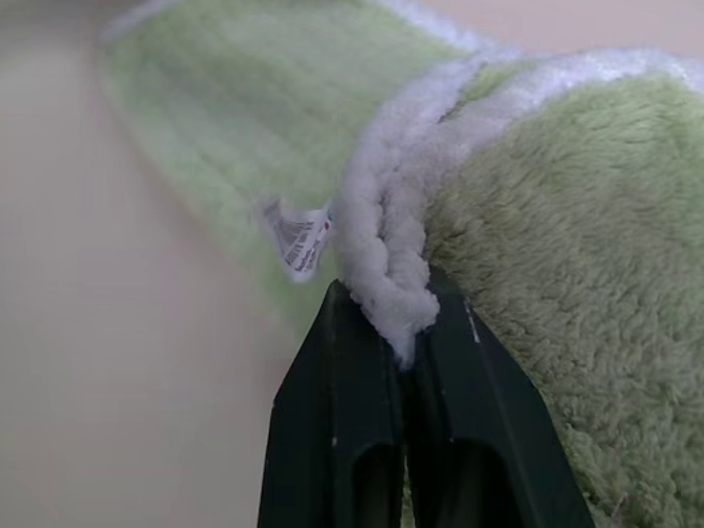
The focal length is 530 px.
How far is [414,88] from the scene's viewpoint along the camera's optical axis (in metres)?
0.098

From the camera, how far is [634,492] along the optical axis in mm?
74

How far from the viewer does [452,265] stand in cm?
9.1

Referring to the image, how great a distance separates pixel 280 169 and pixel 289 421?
0.323 feet

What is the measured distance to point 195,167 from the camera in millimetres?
166

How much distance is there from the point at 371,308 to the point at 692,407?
0.050 metres

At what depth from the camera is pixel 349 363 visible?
6.5 centimetres

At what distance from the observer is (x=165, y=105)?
190 mm

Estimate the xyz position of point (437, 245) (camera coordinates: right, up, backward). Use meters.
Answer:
(0.015, 0.003, -0.091)

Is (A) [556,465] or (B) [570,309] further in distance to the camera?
(B) [570,309]

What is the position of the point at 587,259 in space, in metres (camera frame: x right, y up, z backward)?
(0.040, 0.001, -0.092)

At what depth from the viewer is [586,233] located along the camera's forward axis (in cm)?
9.5

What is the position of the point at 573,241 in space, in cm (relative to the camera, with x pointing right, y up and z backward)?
(3.9, 0.4, -9.4)

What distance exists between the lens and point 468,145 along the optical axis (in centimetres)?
9.5

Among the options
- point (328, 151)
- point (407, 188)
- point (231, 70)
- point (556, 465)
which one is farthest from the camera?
point (231, 70)

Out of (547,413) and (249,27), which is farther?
(249,27)

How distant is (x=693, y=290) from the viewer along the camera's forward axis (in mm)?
89

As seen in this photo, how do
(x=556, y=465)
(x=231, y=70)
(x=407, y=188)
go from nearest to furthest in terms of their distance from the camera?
(x=556, y=465) → (x=407, y=188) → (x=231, y=70)

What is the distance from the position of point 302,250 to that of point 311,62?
10.2 cm

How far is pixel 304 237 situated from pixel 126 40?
16.4 centimetres

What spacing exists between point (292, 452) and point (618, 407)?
50 millimetres

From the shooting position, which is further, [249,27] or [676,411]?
[249,27]

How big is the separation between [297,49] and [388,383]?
0.164 meters
